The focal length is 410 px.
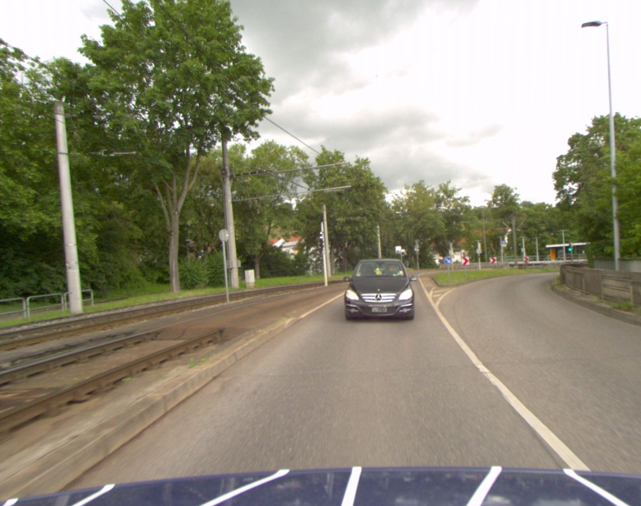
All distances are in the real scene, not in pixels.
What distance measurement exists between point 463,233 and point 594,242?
44.7 meters

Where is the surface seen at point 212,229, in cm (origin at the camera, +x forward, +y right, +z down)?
(3759, -924, -199)

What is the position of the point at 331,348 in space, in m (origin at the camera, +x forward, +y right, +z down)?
(7.93, 0.26, 1.85)

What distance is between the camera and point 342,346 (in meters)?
8.03

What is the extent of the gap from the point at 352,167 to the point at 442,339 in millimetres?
36139

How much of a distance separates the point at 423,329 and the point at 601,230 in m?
15.8

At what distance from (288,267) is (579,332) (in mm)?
40534

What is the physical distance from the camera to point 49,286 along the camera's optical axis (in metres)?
23.0

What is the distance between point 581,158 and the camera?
24.4 metres

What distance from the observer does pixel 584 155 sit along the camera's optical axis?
2457cm

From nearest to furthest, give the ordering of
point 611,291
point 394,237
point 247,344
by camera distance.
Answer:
point 247,344, point 611,291, point 394,237

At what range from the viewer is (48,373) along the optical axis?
6581mm

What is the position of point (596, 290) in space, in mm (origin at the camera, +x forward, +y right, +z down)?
(12053, 8659, 1172)

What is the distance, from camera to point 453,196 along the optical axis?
67.7m

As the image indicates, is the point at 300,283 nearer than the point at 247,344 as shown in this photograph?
No

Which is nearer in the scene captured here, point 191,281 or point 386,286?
point 386,286

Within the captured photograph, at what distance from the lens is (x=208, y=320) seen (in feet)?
38.2

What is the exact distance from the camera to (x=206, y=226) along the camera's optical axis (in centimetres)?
3513

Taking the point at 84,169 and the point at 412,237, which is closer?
the point at 84,169

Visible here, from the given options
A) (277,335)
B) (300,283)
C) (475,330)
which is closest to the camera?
(277,335)

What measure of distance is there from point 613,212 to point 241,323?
1551cm

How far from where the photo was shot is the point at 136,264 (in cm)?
2928

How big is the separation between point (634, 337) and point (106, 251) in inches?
1159
